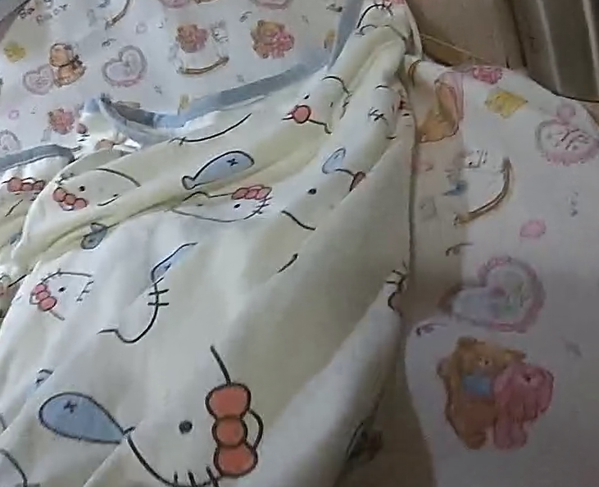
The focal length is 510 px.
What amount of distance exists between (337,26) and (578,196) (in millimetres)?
257

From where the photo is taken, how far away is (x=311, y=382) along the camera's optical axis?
13.3 centimetres

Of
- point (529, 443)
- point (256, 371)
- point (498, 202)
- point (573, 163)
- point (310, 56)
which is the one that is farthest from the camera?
point (310, 56)

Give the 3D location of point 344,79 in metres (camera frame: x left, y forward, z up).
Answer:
(-0.025, 0.258, 0.088)

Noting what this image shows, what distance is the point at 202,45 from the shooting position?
35.4cm

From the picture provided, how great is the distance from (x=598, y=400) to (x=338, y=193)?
0.396ft

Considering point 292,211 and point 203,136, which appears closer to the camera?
point 292,211

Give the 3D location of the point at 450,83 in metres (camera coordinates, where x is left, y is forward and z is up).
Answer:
(-0.069, 0.216, 0.076)

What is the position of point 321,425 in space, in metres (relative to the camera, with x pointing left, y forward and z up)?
(-0.006, 0.120, -0.045)

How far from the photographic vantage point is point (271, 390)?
0.130 meters

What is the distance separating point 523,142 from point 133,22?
0.304 m

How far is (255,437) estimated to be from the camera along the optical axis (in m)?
0.120

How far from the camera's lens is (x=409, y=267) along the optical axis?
17.4cm

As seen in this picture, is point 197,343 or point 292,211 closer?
point 197,343

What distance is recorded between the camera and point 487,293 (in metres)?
0.155

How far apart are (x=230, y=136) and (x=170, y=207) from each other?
50 millimetres

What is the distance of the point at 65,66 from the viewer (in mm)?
357

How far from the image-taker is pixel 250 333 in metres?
0.140

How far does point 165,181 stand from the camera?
24.6 cm

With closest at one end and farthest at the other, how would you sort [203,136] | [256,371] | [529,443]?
1. [529,443]
2. [256,371]
3. [203,136]

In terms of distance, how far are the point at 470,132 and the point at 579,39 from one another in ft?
0.282

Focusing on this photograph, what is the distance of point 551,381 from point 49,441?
0.477 ft

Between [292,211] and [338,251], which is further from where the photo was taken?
[292,211]
